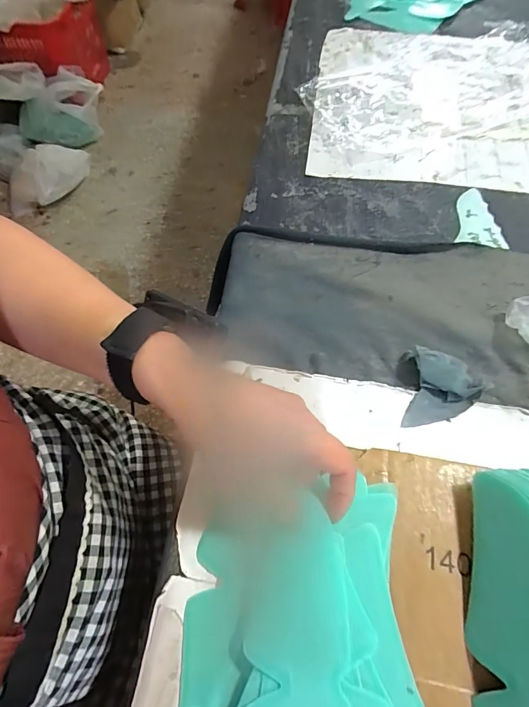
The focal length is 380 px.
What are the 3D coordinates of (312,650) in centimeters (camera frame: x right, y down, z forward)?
(3.0, 18.6, 23.9)

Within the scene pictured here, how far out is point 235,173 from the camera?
140.0 centimetres

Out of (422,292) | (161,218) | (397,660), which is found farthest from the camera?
(161,218)

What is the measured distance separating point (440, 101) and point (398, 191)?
17.3 centimetres

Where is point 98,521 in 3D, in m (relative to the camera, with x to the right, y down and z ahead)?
(-0.139, 0.141, 0.319)

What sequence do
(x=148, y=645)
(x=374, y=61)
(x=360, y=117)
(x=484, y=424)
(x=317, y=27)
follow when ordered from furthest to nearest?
(x=317, y=27)
(x=374, y=61)
(x=360, y=117)
(x=484, y=424)
(x=148, y=645)

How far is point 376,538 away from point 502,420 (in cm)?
14.9

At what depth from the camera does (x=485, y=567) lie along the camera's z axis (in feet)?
0.84

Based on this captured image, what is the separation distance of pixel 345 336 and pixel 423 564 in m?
0.19

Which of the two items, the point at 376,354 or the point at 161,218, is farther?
the point at 161,218

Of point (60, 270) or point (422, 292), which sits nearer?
point (60, 270)

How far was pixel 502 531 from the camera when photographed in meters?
0.26

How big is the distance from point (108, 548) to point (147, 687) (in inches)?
4.23

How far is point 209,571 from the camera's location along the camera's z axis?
274mm

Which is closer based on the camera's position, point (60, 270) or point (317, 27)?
point (60, 270)

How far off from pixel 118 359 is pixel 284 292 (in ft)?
0.63

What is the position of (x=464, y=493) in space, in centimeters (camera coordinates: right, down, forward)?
(15.0, 10.5, 28.7)

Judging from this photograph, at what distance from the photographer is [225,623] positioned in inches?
10.30

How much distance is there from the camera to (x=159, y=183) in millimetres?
1449

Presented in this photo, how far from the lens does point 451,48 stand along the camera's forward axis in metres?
0.53

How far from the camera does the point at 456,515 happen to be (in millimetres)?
281

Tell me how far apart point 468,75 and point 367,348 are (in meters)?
0.44

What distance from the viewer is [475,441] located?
31.5 centimetres
